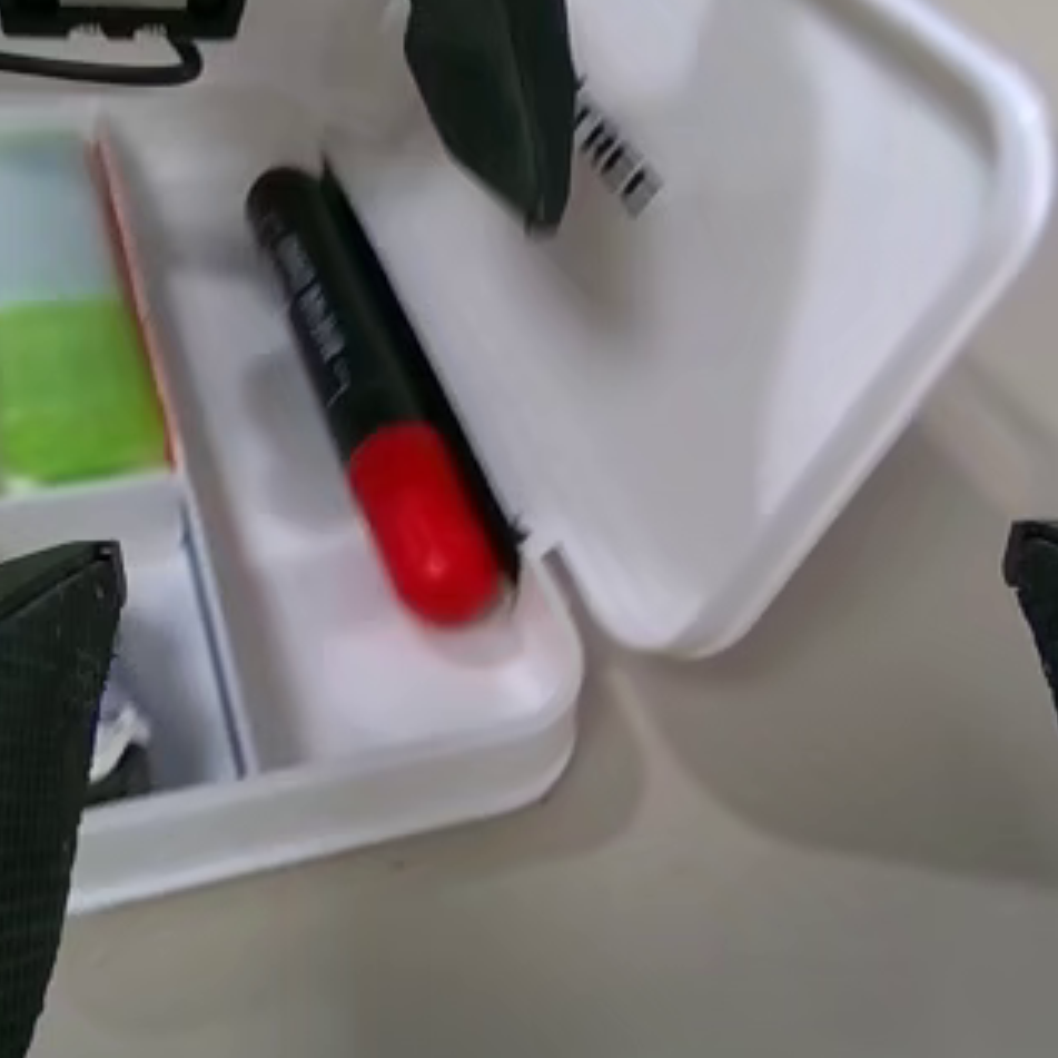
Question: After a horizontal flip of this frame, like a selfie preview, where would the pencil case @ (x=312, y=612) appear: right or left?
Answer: right

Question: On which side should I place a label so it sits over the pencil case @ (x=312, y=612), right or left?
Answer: left

